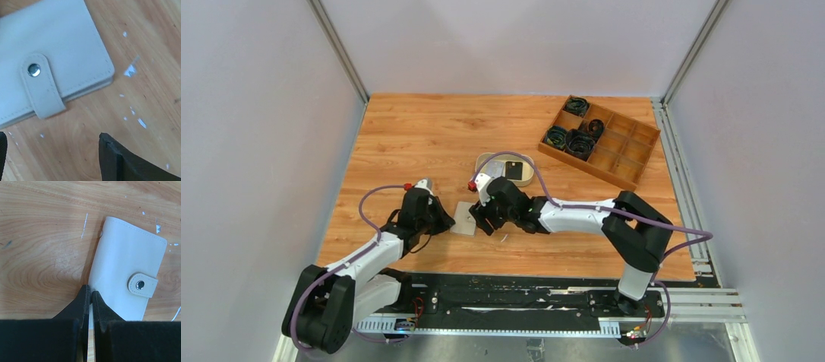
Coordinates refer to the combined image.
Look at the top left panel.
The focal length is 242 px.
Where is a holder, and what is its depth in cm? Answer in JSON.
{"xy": [34, 83], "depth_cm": 17.3}
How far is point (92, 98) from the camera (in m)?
0.189
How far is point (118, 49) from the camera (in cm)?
18.7
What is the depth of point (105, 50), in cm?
17.3
